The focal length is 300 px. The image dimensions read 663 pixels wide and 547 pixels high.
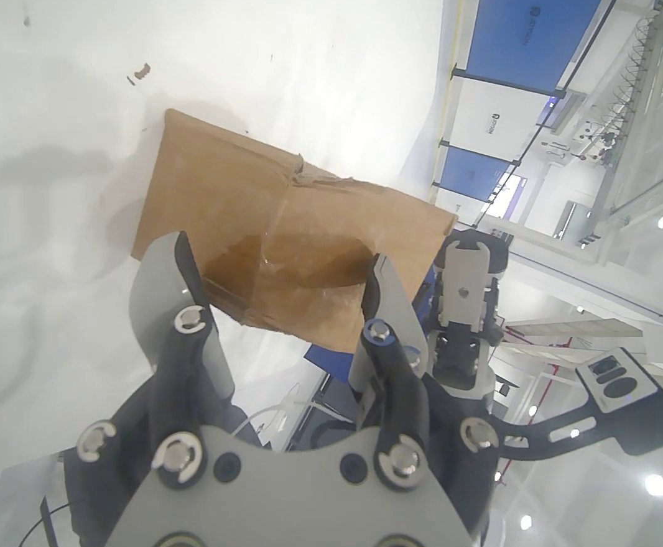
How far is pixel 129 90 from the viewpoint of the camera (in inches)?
4.36

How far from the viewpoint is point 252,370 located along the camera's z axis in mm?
385

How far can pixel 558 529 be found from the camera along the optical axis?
192.46 inches

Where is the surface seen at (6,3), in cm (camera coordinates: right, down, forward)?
(-9.7, -8.1, 6.5)

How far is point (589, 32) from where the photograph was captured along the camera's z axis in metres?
2.486

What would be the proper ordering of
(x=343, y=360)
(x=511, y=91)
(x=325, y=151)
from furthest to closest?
(x=511, y=91), (x=343, y=360), (x=325, y=151)

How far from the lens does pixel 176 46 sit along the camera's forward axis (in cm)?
12.0

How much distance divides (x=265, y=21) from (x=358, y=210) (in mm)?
129

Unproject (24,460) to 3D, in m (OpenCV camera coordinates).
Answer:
(-0.169, 0.105, 0.137)

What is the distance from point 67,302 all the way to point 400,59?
1.375 feet

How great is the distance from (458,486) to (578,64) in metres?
4.151

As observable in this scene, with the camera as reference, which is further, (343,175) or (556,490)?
(556,490)

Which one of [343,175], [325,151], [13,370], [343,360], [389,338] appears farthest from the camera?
[343,360]

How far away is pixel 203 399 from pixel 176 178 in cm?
10.5

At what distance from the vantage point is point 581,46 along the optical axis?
263.1cm

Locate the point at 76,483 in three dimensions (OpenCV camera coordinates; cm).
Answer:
(-5.5, 4.7, 5.7)

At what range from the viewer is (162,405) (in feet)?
0.218

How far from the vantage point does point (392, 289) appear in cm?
11.5

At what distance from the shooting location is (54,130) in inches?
3.66

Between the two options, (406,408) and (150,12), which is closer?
(406,408)

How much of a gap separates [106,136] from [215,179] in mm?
49

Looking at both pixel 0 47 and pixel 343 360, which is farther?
pixel 343 360

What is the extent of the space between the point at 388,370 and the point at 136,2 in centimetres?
15.9
